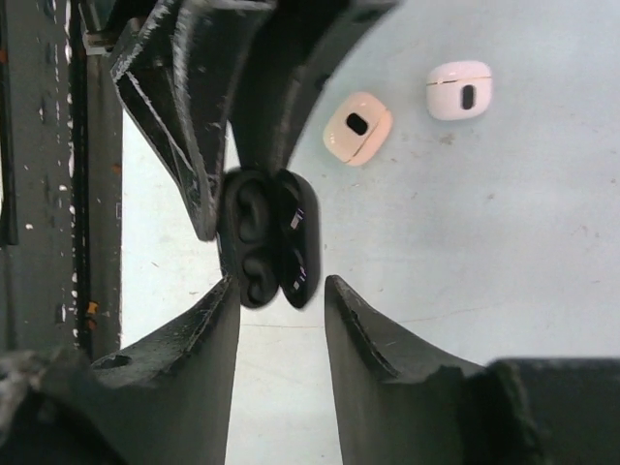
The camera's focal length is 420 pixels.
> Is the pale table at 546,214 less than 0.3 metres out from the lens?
No.
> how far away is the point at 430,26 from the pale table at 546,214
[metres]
0.211 metres.
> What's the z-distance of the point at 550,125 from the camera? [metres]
0.393 metres.
